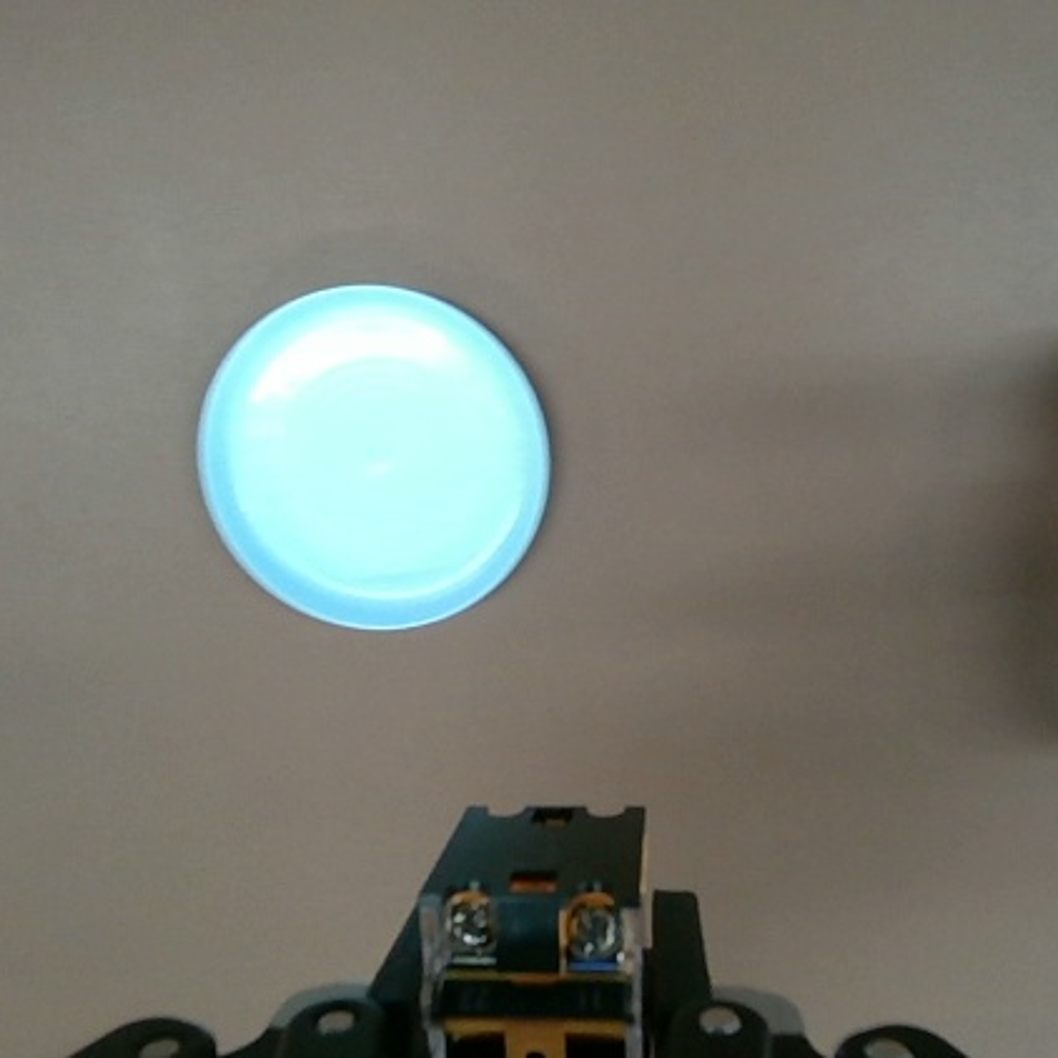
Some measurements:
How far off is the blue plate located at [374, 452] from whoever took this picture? It's roughly 53.8 centimeters from the lens.
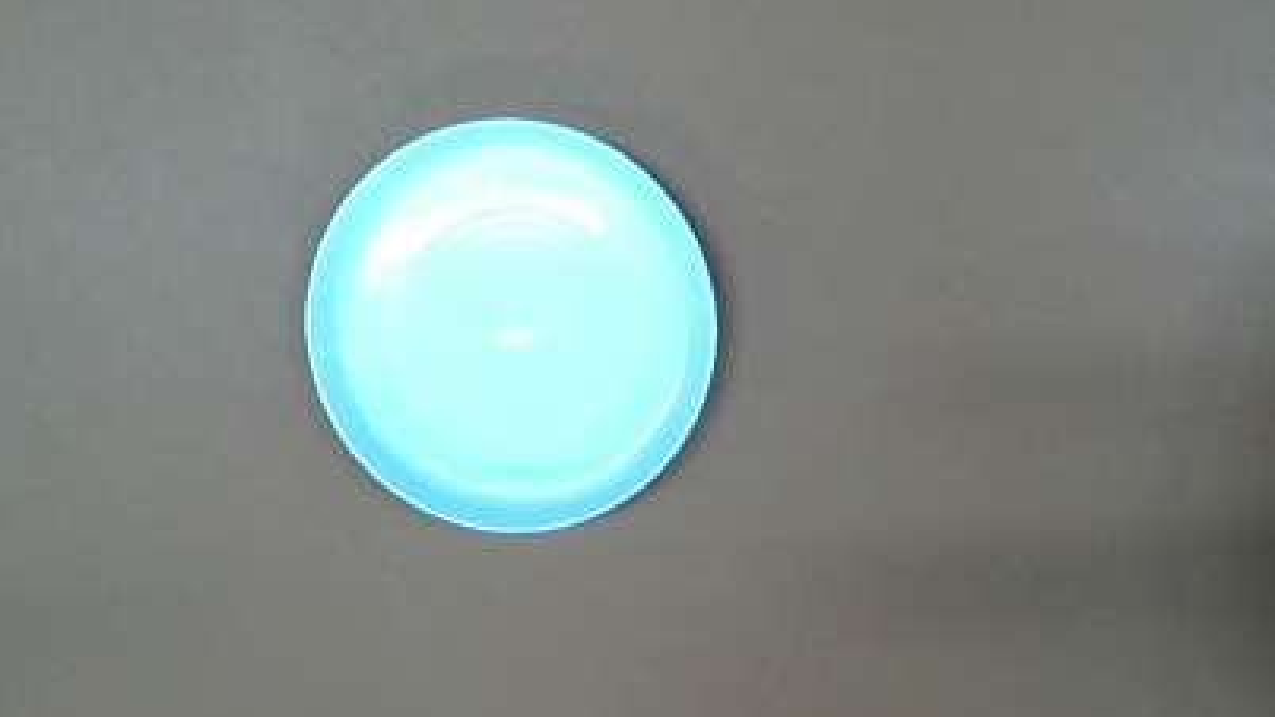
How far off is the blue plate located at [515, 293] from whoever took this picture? It's roughly 56.5 centimeters from the lens.
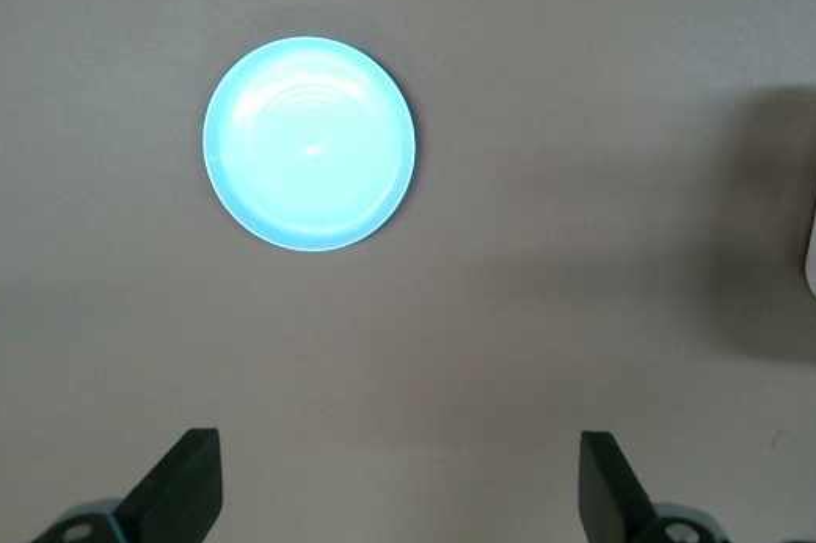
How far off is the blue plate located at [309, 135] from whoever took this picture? It's roughly 54.2 centimeters from the lens.
